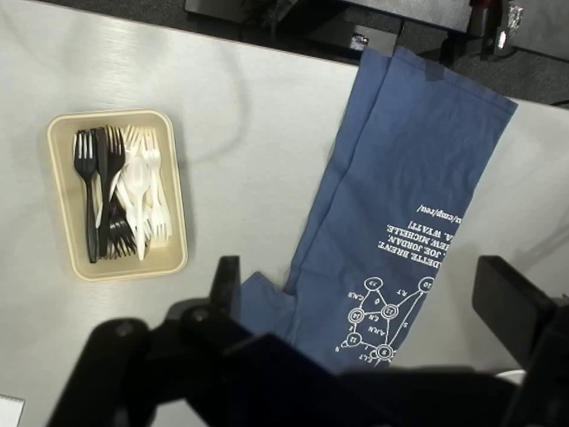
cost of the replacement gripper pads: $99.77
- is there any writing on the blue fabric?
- yes, there's white writing printed on it.
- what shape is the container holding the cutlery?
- rectangular with rounded corners
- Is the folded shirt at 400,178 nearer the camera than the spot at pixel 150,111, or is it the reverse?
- the spot at pixel 150,111
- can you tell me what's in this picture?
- a folded blue garment with white print lies on a pale table next to a tan tray of black and white plastic cutlery, with dark gripper parts in the foreground.
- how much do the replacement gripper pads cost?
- $99.77
